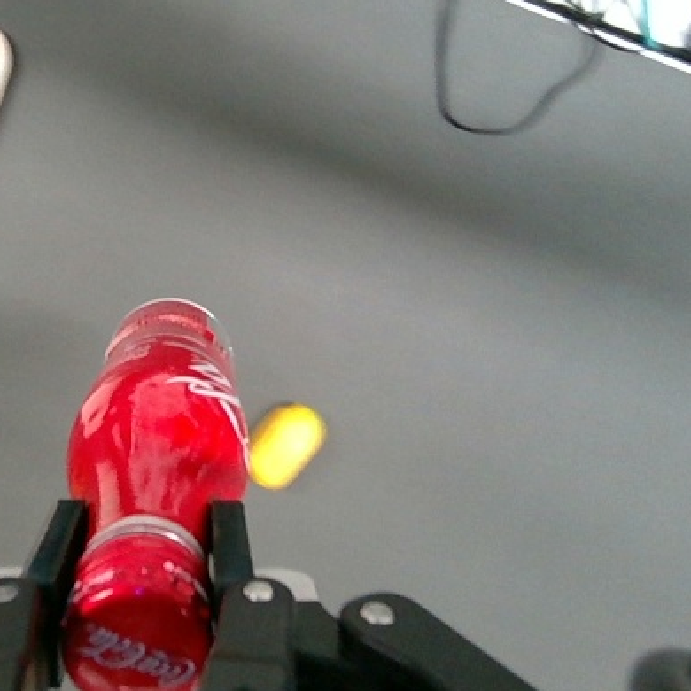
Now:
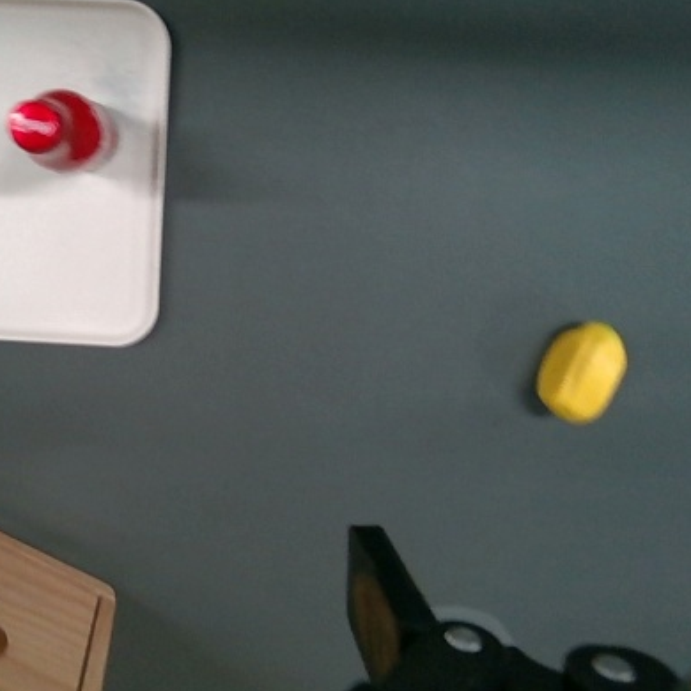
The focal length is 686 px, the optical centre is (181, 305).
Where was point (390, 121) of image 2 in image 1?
[177, 184]
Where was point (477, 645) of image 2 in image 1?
on the gripper
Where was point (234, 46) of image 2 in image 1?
[64, 84]
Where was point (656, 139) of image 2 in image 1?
[395, 267]
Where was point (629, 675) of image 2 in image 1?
on the gripper
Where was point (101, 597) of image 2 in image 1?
out of view
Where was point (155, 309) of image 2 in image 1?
out of view
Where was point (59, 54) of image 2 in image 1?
out of view
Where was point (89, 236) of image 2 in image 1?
out of view
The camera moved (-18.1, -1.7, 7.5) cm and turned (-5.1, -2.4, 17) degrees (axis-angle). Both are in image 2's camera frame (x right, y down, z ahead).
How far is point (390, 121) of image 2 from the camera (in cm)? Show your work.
Same point in image 1: (177, 184)
Lens distortion: small
With the camera's turn undone = (177, 184) rotated by (5.1, 2.4, -17) degrees = (161, 123)
Disparity in x = 161 - 390 = -229 px
Pixels from centre = 161 - 181 = -20 px
Depth = (focal length * move right - pixels from centre * move ahead) / disparity = (686 * (-18.1) - (-20) * 7.5) / (-229) = (-12416.6 - (-150)) / (-229) = -12266.6 / (-229) = 53.6 cm
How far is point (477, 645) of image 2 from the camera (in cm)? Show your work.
Same point in image 1: it moves with the camera, so can't triangulate
Depth by eye ≈ 9.2 cm
